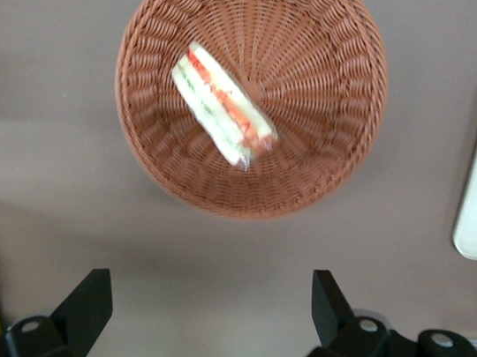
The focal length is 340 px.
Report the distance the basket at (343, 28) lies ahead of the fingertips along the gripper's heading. Still 0.229m.
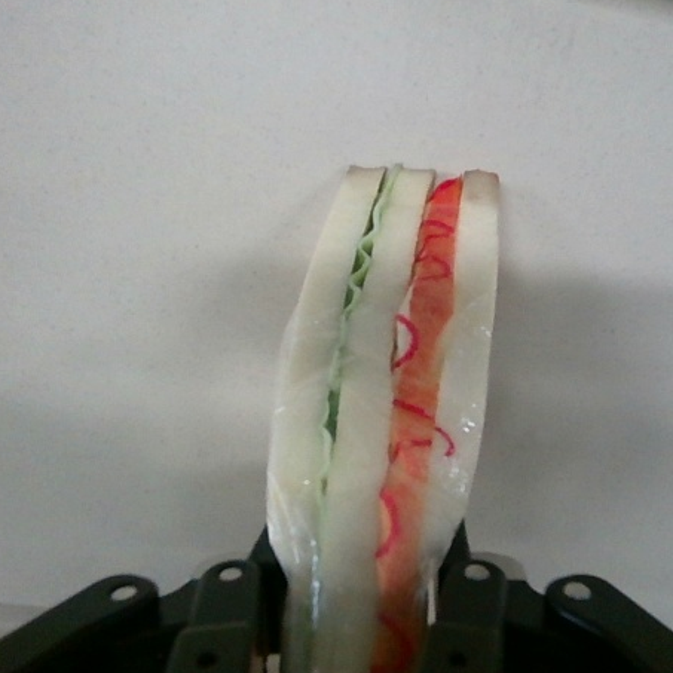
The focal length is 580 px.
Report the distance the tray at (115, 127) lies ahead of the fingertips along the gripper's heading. Still 0.025m.
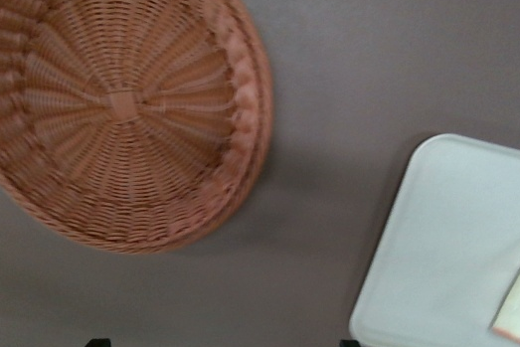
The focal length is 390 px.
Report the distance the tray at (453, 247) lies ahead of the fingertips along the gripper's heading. Still 0.266m.
